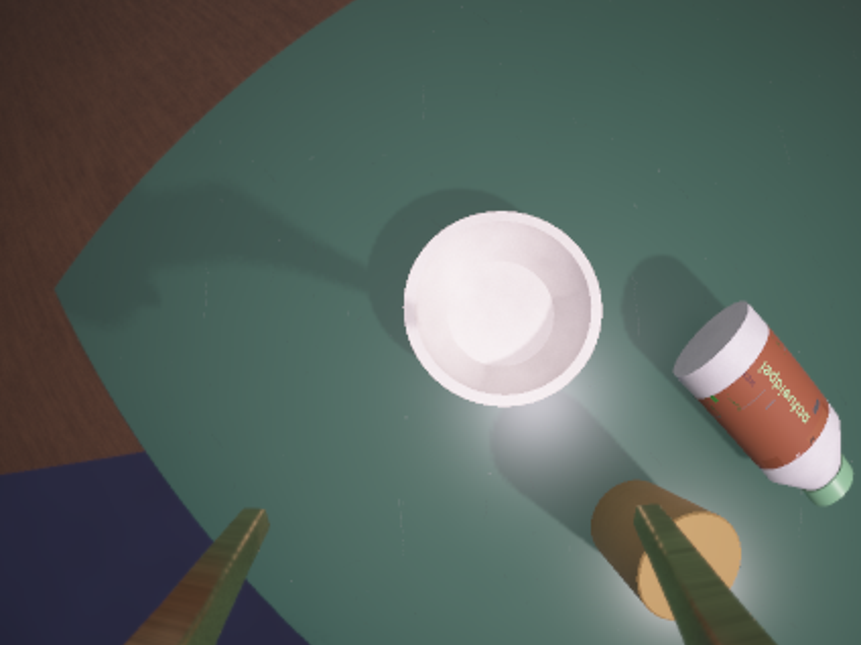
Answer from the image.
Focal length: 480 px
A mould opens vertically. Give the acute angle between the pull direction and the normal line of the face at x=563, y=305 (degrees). approximately 53 degrees
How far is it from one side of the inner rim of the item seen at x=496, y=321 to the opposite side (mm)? approximately 78 mm
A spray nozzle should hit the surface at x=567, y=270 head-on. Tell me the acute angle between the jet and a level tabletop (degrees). approximately 32 degrees
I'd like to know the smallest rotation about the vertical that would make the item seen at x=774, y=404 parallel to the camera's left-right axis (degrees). approximately 44 degrees
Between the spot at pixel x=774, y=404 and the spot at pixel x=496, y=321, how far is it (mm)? approximately 137 mm
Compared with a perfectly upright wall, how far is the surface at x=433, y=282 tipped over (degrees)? approximately 33 degrees
